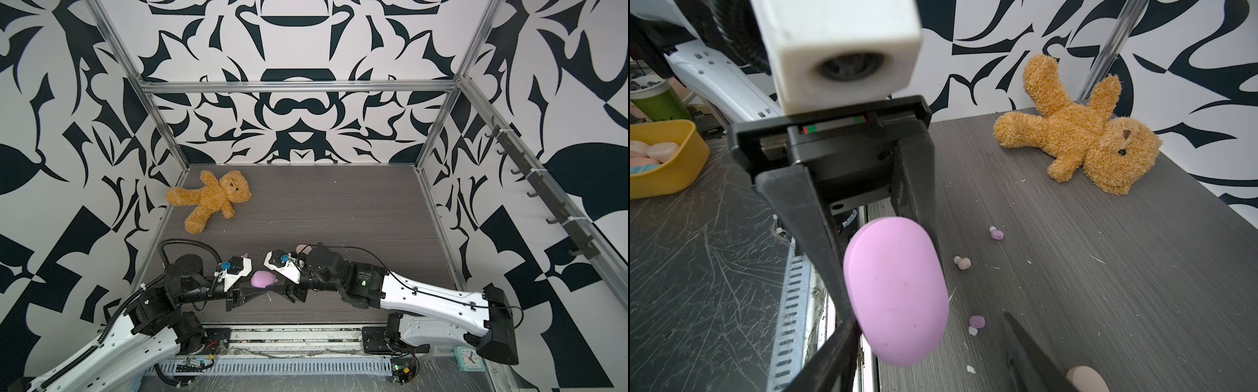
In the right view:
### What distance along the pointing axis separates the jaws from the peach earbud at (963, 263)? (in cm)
21.0 centimeters

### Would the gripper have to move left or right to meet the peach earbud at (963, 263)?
right

